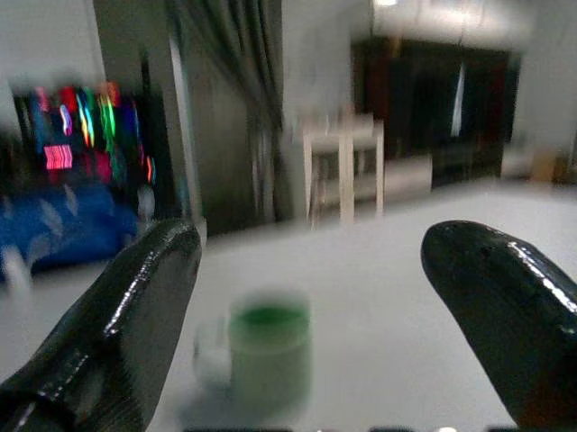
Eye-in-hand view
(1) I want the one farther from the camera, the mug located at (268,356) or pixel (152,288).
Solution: I think the mug located at (268,356).
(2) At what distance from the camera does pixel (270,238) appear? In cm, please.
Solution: Estimated at 82.7 cm.
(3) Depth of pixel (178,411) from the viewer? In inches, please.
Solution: Approximately 13.0 in.
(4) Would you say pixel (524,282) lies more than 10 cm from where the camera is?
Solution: no
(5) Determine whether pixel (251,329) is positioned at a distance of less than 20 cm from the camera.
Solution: no
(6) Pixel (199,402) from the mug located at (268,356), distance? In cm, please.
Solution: 8.8 cm
